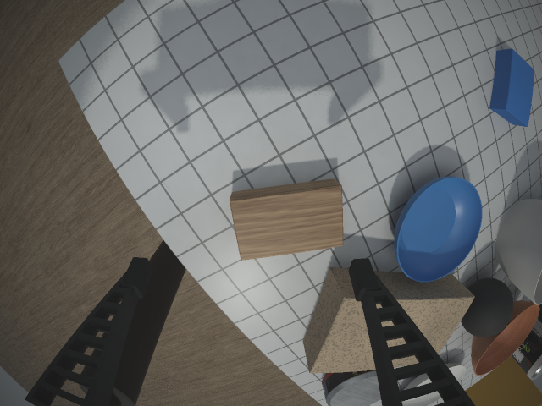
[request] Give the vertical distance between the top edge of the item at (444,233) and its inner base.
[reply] Approx. 20 millimetres.
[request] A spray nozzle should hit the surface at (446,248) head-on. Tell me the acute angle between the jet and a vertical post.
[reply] Approx. 36°.
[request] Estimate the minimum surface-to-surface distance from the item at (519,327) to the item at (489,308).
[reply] Approx. 7 millimetres.
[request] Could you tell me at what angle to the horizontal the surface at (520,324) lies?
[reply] Approx. 61°.
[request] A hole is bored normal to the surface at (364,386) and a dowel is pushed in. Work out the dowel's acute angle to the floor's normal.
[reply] Approx. 0°.
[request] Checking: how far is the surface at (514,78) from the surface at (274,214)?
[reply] Approx. 240 millimetres.
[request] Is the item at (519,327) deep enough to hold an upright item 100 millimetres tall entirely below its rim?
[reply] No.
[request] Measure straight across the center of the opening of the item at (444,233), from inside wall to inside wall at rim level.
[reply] Approx. 88 millimetres.
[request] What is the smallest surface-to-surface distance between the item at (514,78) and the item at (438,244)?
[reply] Approx. 78 millimetres.
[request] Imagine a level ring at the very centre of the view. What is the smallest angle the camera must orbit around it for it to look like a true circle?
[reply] Approx. 19°.
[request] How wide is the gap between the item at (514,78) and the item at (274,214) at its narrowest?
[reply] Approx. 168 millimetres.
